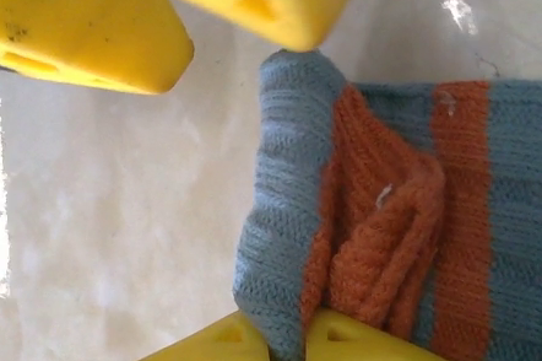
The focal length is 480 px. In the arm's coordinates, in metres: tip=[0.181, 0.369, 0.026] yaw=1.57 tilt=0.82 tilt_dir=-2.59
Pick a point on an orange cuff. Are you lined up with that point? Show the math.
Orange cuff: at (377, 237)
Going straight down, the gripper lands at: (309, 329)
Offset right in the picture ≈ 0.020 m
Offset up in the picture ≈ 0.019 m
Picture right, in the arm's axes = (cos(yaw), sin(yaw)) = (cos(1.57), sin(1.57)) = (0.001, 1.000)
Picture up, in the arm's axes = (-sin(yaw), cos(yaw)) = (-1.000, 0.001)
Move = offset right × picture right + offset up × picture up = 0.020 × (0.001, 1.000) + 0.019 × (-1.000, 0.001) = (-0.019, 0.020) m
Goal = tip + move = (0.181, 0.369) + (-0.019, 0.020) = (0.162, 0.389) m
Length of the move = √((-0.019)² + 0.020²) = 0.028 m
Lined up (within 0.02 m)? 0.028 ≥ 0.02, so no
